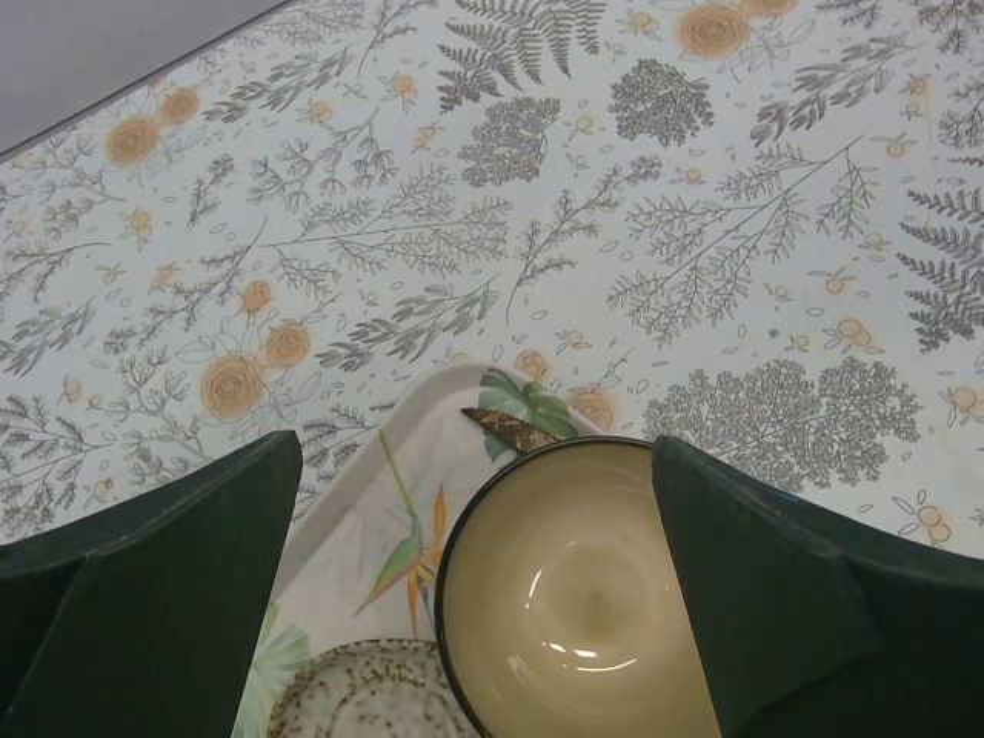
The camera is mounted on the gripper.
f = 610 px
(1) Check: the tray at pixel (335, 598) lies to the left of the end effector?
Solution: Yes.
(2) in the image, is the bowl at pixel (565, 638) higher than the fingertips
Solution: No.
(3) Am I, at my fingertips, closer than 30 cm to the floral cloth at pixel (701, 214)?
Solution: Yes.
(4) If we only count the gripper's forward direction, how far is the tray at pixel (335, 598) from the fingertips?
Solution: 2.6 cm.
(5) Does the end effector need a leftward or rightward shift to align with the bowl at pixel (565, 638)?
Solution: Right.
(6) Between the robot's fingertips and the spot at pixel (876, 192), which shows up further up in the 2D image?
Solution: The spot at pixel (876, 192).
